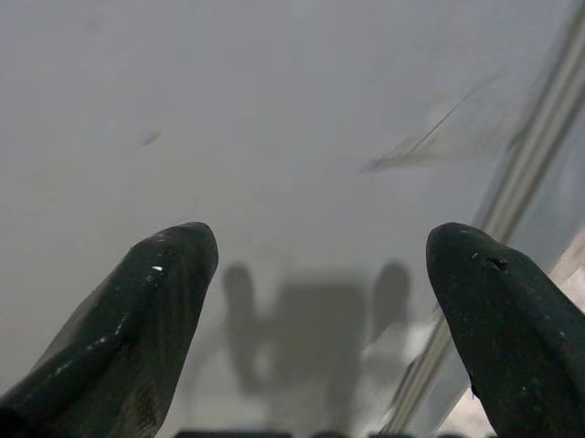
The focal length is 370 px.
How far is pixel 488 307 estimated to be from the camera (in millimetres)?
74

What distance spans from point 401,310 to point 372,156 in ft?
0.30

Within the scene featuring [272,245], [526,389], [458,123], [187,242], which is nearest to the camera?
[526,389]

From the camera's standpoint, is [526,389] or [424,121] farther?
[424,121]

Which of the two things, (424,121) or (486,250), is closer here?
(486,250)

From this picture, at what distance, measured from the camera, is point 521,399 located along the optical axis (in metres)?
0.07

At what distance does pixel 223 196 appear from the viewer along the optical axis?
16.0 cm

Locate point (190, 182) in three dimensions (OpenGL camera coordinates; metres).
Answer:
(-0.044, 0.016, -0.156)

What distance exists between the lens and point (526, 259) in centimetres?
7.4

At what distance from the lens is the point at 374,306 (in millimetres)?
198

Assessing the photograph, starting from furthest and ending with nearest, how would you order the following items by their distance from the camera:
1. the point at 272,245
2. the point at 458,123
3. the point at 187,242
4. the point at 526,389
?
the point at 272,245 > the point at 458,123 > the point at 187,242 > the point at 526,389

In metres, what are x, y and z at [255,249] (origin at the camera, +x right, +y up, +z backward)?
(-0.019, -0.014, -0.176)

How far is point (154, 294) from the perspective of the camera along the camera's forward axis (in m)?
0.07

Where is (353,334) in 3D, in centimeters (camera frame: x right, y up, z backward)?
(3.3, -6.5, -20.9)

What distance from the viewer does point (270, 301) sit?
195 millimetres

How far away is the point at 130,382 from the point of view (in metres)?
0.06

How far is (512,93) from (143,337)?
0.15 metres

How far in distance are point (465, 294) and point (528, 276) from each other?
0.01 meters

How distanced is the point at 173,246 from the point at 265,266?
0.344 feet

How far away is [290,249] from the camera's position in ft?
0.58

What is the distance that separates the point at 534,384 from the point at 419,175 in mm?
103

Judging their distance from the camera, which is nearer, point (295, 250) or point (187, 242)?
point (187, 242)

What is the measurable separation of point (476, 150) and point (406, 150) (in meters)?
0.03
